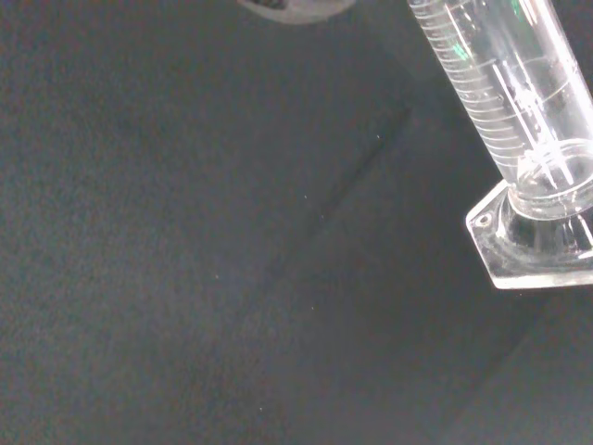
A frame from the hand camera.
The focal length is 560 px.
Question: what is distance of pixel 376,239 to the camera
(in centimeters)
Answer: 36.6 cm

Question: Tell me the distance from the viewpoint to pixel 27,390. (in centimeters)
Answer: 30.2 cm

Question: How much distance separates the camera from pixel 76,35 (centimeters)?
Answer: 25.2 cm

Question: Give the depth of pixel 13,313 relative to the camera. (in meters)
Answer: 0.284 m

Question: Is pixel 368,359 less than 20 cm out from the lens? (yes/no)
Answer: no

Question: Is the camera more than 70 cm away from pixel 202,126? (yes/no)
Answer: no

